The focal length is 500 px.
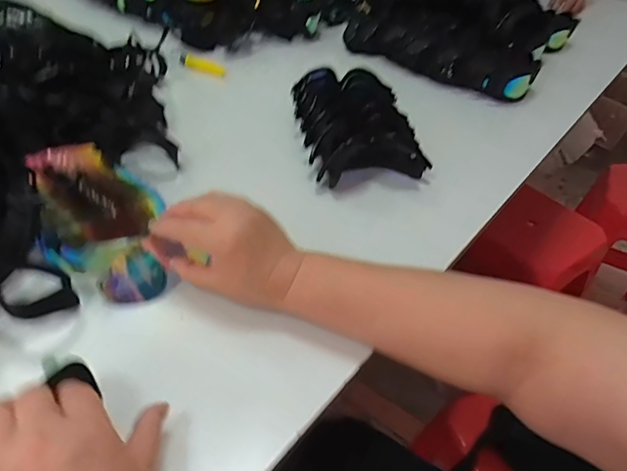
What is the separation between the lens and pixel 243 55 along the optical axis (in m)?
0.913

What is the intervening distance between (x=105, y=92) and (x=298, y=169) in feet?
0.957

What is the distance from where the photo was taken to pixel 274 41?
981 millimetres

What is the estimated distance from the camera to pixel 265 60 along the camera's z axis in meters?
0.884

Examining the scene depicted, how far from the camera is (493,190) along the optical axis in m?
1.034

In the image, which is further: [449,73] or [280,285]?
[449,73]

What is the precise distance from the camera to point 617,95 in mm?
2137

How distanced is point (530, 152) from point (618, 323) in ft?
2.306

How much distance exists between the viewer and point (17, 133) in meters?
0.523

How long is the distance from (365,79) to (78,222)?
0.463m

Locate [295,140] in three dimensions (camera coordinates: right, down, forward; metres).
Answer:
(-0.025, -0.126, 0.673)

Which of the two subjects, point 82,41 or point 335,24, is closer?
point 82,41

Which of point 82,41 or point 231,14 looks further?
point 231,14

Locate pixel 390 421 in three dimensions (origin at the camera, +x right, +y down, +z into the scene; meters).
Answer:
(0.183, 0.445, 1.185)

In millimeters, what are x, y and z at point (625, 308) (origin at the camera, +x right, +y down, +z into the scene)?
(1043, 244, 1682)

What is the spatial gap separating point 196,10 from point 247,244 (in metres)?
0.699

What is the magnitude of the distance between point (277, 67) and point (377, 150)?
0.304 metres

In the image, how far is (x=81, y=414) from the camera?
291 mm

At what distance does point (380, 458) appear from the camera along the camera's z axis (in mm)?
551

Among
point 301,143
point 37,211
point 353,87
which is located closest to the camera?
point 37,211

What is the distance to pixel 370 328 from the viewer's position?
1.340ft

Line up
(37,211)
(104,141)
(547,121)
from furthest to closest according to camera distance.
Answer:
(547,121)
(104,141)
(37,211)

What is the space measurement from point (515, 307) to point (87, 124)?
0.504 m
